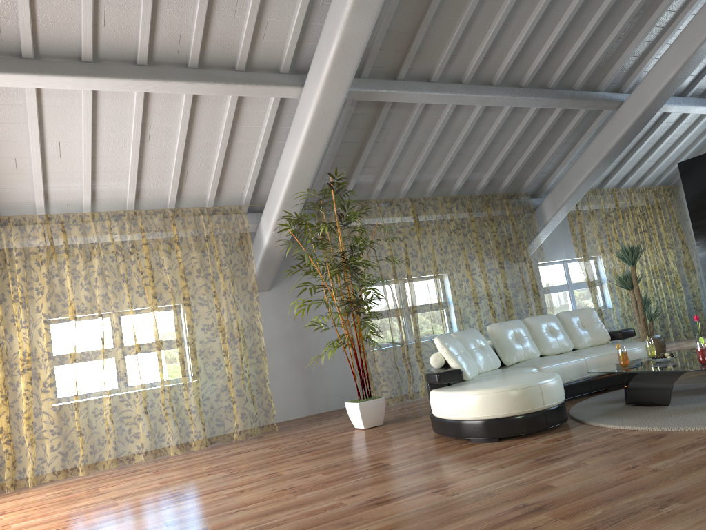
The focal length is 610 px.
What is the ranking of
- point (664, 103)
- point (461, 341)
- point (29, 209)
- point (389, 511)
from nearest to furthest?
point (389, 511) < point (461, 341) < point (29, 209) < point (664, 103)

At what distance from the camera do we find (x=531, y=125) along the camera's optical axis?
25.9ft

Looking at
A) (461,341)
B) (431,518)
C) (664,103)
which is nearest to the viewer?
(431,518)

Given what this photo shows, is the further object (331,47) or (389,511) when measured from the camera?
(331,47)

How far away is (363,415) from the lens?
584 cm

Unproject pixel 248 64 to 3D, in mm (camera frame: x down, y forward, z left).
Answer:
(-1839, 5613, 959)

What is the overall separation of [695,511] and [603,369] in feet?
8.68

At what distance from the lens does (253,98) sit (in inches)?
234

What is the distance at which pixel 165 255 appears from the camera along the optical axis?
13.0 m

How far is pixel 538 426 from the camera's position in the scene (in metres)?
4.28

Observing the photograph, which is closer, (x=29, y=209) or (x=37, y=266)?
(x=29, y=209)

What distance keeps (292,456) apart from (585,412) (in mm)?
2374

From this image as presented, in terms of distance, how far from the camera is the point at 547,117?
7.87 m

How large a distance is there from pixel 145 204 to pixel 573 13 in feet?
16.4

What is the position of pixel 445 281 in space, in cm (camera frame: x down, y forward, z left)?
(32, 1221, -185)

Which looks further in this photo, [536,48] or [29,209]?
[536,48]

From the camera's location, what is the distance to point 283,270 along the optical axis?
8.00 metres

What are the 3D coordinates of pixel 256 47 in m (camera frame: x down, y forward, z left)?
(-1.95, 5.49, 0.86)

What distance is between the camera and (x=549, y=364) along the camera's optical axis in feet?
18.0

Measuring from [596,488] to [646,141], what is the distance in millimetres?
7584

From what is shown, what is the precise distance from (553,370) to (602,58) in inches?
156

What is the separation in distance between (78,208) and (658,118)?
782 cm

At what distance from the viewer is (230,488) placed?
13.7 ft
